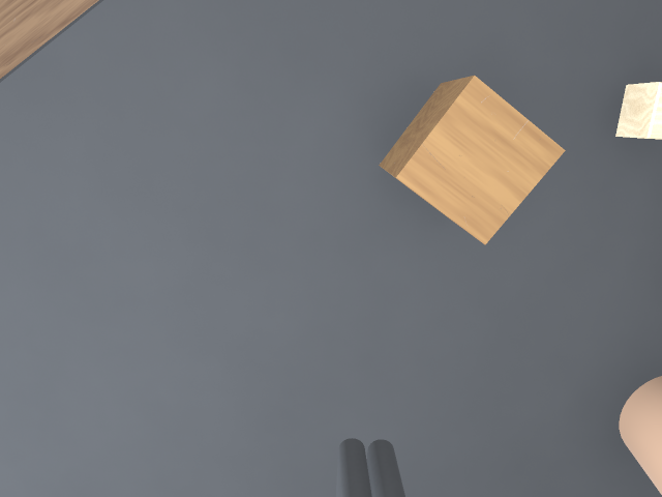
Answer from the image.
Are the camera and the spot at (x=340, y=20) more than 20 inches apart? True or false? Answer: false
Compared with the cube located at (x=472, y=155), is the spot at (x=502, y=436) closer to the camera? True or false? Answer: false
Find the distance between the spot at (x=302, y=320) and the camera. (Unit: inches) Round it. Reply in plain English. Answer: The distance between the lens and the spot at (x=302, y=320) is 10 inches.
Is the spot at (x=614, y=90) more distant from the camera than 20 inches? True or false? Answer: false
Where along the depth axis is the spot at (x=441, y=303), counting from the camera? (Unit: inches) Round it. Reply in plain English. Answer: The spot at (x=441, y=303) lies at roughly 10 inches from the camera.
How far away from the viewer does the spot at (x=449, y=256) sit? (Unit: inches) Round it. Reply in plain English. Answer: From where the picture was taken, the spot at (x=449, y=256) is about 10 inches away.
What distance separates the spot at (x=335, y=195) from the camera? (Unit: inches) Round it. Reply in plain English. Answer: By my estimate, the spot at (x=335, y=195) is 9 inches from the camera.
